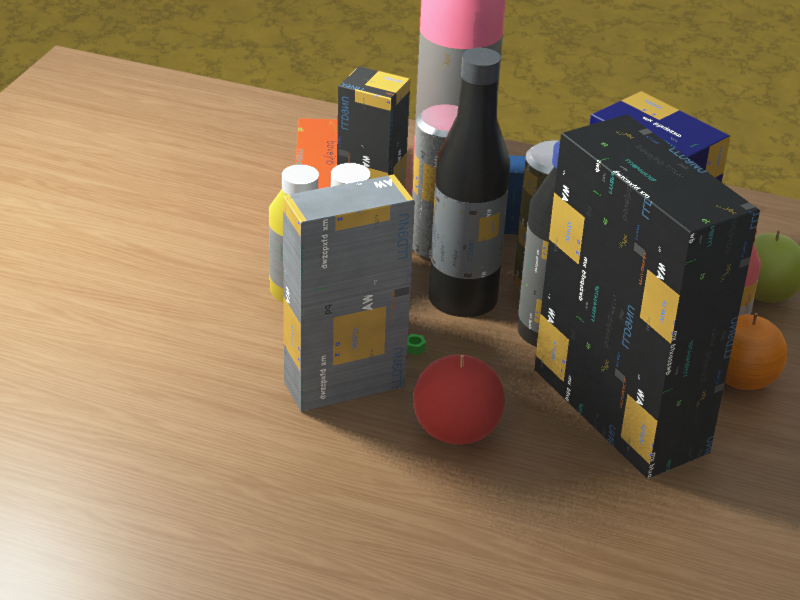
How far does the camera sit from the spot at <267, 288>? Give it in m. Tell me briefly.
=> It's roughly 1.4 m from the lens.
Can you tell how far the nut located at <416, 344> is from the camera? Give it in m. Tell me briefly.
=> 1.3 m, roughly.
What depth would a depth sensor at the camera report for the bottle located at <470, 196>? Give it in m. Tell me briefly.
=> The camera is 1.3 m from the bottle located at <470, 196>.
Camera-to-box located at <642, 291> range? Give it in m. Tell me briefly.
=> The box located at <642, 291> sits about 1.1 m away.
